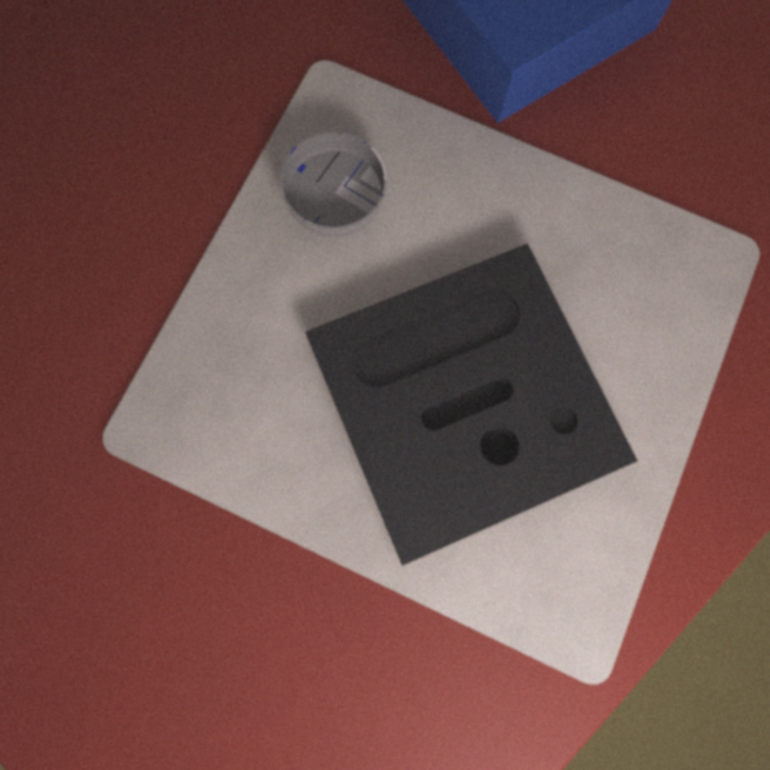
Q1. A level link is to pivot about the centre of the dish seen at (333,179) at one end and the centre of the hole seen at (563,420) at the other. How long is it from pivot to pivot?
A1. 21 cm

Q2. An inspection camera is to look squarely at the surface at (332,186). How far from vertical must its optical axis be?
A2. 0 deg

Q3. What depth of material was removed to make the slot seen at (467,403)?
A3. 1 cm

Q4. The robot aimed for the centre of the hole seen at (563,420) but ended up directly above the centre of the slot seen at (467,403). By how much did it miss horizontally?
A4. 6 cm

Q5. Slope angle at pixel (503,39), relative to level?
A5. 0 deg

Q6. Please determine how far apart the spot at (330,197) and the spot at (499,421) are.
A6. 19 cm

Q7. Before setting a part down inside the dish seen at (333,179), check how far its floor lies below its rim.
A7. 2 cm

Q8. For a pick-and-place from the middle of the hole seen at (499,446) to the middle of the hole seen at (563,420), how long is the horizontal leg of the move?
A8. 4 cm

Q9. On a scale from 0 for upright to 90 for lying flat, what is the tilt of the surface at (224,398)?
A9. 90 deg

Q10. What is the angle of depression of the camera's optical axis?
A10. 78 deg

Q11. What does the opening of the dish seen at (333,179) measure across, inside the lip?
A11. 7 cm

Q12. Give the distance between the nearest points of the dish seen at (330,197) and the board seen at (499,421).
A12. 5 cm

